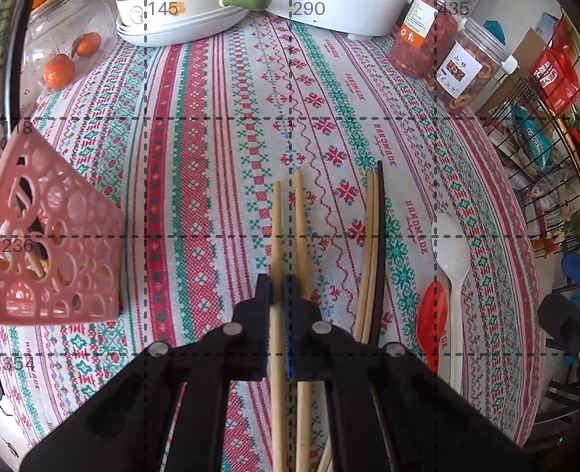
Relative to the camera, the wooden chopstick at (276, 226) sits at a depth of fourteen centimetres.
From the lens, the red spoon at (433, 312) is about thirteen centimetres away.
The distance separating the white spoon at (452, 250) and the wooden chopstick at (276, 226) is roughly twelve centimetres.
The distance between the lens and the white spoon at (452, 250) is fourteen centimetres.
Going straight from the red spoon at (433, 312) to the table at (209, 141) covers nineteen centimetres.
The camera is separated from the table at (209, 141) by fifteen centimetres.
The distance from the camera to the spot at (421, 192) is sixteen centimetres.
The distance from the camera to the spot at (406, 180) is sixteen centimetres.
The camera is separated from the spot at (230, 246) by thirteen centimetres.
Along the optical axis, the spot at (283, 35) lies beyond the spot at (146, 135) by six centimetres.
